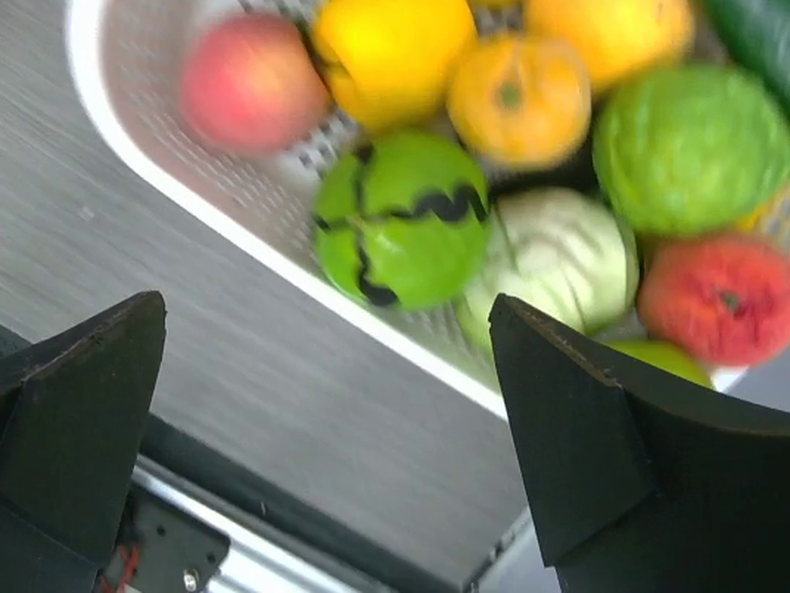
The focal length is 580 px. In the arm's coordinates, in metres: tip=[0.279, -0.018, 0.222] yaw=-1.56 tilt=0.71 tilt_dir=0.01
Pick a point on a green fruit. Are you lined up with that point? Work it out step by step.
Green fruit: at (403, 205)
Spot straight below the gripper: (327, 244)
Error right in the picture ≈ 0.029 m
Error up in the picture ≈ 0.019 m
Picture right, in the arm's axes = (cos(yaw), sin(yaw)) = (cos(-1.56), sin(-1.56)) = (0.011, -1.000)
Picture up, in the arm's axes = (-sin(yaw), cos(yaw)) = (1.000, 0.011)
Move = error right × picture right + error up × picture up = 0.029 × (0.011, -1.000) + 0.019 × (1.000, 0.011) = (0.019, -0.029) m
Goal = tip + move = (0.279, -0.018) + (0.019, -0.029) = (0.298, -0.047) m
Length of the move = √(0.019² + (-0.029)²) = 0.035 m
Lined up (within 0.02 m)? 0.035 ≥ 0.02, so no
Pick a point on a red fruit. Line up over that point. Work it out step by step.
Red fruit: at (721, 297)
Spot straight below the gripper: (327, 244)
Error right in the picture ≈ 0.169 m
Error up in the picture ≈ -0.021 m
Picture right, in the arm's axes = (cos(yaw), sin(yaw)) = (cos(-1.56), sin(-1.56)) = (0.011, -1.000)
Picture up, in the arm's axes = (-sin(yaw), cos(yaw)) = (1.000, 0.011)
Move = error right × picture right + error up × picture up = 0.169 × (0.011, -1.000) + (-0.021) × (1.000, 0.011) = (-0.019, -0.169) m
Goal = tip + move = (0.279, -0.018) + (-0.019, -0.169) = (0.260, -0.187) m
Length of the move = √((-0.019)² + (-0.169)²) = 0.170 m
Lined up to begin with (within 0.02 m)? 0.170 ≥ 0.02, so no
